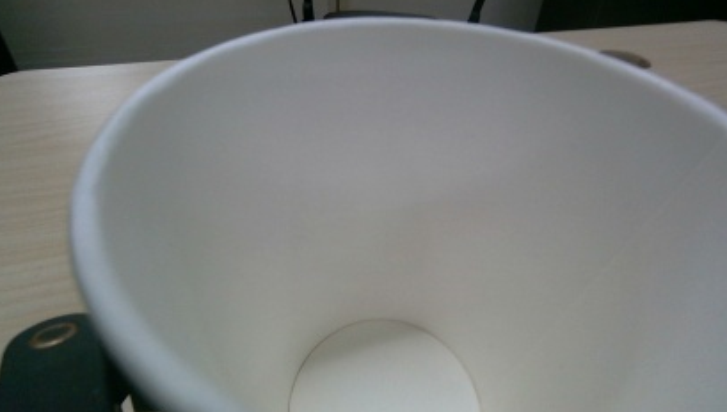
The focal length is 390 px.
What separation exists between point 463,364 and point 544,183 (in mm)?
57

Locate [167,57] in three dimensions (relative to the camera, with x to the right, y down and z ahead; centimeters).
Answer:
(-66.7, -50.6, 130.8)

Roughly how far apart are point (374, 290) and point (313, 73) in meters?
0.062

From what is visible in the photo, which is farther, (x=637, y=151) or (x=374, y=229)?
(x=374, y=229)

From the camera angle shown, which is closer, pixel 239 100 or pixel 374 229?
pixel 239 100

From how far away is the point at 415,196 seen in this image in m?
0.099

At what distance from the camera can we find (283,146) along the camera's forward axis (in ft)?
0.280

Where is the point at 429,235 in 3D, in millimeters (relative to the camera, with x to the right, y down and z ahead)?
(17, 8, 102)

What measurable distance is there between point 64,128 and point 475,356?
0.275 m

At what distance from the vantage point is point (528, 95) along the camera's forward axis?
0.281 feet

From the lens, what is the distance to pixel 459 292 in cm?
10.5

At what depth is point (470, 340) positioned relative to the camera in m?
0.107

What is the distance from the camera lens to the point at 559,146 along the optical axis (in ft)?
0.279

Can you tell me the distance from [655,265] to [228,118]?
0.281 feet

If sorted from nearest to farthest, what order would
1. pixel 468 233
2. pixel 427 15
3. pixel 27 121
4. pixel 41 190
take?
1. pixel 468 233
2. pixel 41 190
3. pixel 27 121
4. pixel 427 15

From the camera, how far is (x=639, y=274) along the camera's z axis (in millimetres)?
73

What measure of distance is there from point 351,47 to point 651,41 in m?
0.493

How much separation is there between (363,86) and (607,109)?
0.169ft

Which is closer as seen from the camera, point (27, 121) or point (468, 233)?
point (468, 233)

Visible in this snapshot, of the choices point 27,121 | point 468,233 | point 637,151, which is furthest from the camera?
point 27,121

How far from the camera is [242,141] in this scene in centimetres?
7.9

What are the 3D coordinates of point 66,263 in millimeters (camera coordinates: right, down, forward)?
(-128, 25, 166)

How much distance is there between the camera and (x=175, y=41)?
4.204 ft
